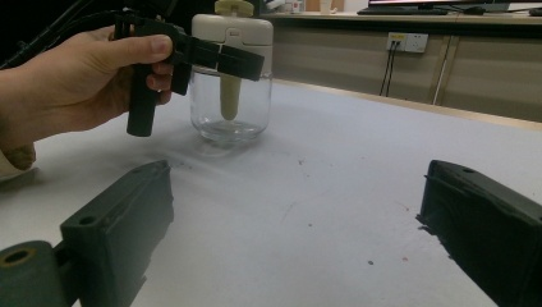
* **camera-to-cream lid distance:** 23.8 cm
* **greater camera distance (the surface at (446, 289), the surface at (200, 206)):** The surface at (200, 206)
